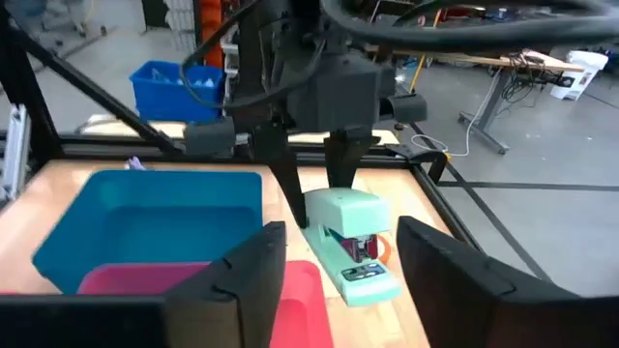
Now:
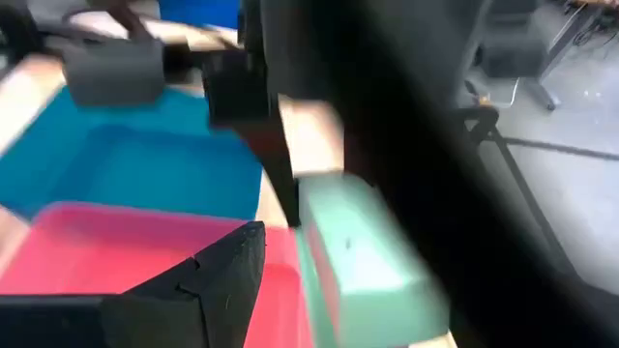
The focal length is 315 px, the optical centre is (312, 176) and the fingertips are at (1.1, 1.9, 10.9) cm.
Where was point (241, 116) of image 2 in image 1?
[267, 153]
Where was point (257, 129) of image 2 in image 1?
[278, 159]
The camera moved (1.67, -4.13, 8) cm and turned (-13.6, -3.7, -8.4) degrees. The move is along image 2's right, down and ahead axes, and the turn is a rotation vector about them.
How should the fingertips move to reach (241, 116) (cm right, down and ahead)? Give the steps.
In image 1: (267, 153)
Lens distortion: small
With the camera's turn undone = (267, 153) rotated by (13.6, 3.7, 8.4) degrees = (296, 70)
Parallax in x = 296 - 241 = 55 px
Pixels from centre = 296 - 312 = -16 px
Depth = (focal length * move right - pixels from centre * move ahead) / parallax = (315 * 1.67 - (-16) * 8) / 55 = (526.05 - (-128)) / 55 = 654.05 / 55 = 11.9 cm
Right of the camera = (x - centre x) * depth / focal length = (241 - 312) * 11.9 / 315 = -2.7 cm
Down from the camera = (y - centre y) * depth / focal length = (116 - 176) * 11.9 / 315 = -2.3 cm
From the fingertips = (right, down, depth) - fingertips = (-2.7, -2.3, 11.9) - (1.1, 1.9, 10.9) = (-3.8, -4.2, 1.0) cm
Would the fingertips close on that exact spot? no
